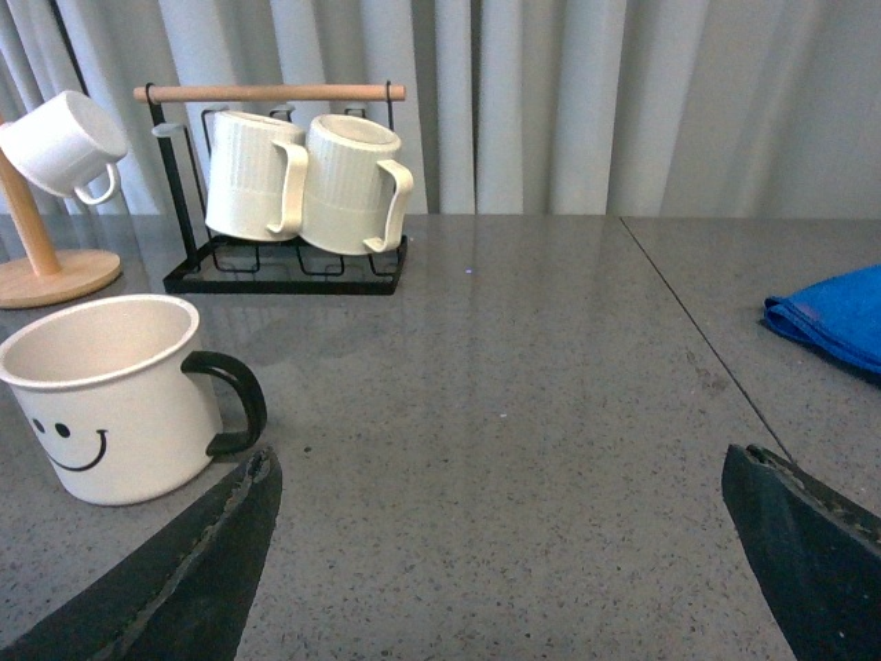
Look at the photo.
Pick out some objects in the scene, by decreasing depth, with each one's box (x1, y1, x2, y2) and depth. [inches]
- black wire mug rack: [134, 81, 407, 295]; 23.1 in
- wooden mug stand: [0, 150, 121, 308]; 21.5 in
- white mug: [0, 91, 128, 205]; 18.1 in
- white mug: [205, 110, 308, 241]; 17.8 in
- white mug: [300, 114, 413, 255]; 17.7 in
- blue cloth: [764, 266, 881, 373]; 16.6 in
- white mug: [0, 295, 266, 505]; 10.0 in

